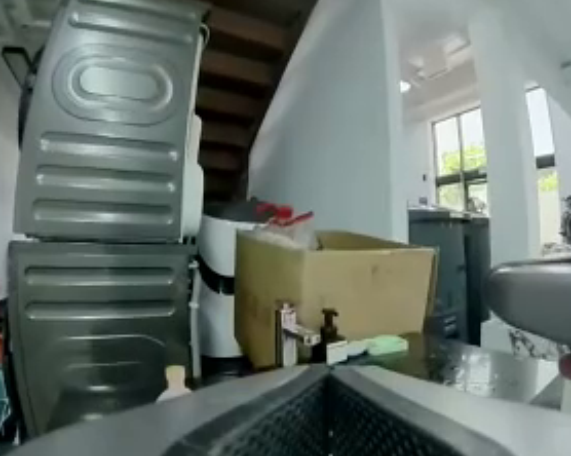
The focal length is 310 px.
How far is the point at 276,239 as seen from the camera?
98.1 centimetres

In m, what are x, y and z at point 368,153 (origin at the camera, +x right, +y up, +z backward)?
(0.373, 0.342, -1.342)

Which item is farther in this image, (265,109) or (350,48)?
(265,109)

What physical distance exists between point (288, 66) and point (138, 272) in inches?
68.88

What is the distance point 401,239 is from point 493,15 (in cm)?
164.4

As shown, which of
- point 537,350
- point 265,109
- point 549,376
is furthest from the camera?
point 265,109

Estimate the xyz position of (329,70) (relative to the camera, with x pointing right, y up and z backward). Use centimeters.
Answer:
(23.5, 89.5, -162.1)

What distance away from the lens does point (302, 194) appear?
1.861 metres

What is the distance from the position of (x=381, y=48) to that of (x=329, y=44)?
1.542 ft

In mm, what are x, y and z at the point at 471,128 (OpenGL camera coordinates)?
(3080, 1675, -4452)

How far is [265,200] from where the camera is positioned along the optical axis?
234.6 cm

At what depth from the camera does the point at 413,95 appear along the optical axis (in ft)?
14.156

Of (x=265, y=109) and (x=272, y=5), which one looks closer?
(x=272, y=5)

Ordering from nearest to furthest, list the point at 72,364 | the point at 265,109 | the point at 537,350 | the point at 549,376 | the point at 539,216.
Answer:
the point at 549,376, the point at 72,364, the point at 537,350, the point at 539,216, the point at 265,109

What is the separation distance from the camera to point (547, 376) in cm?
51.7

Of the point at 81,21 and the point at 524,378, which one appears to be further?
the point at 81,21

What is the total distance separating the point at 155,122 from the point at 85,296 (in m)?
0.530

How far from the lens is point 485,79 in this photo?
155.6 cm

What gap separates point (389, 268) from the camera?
2.915 feet

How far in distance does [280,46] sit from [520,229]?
1797mm

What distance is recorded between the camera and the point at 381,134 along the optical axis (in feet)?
4.174

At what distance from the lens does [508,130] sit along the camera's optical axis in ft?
4.754

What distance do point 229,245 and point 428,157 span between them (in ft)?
14.218
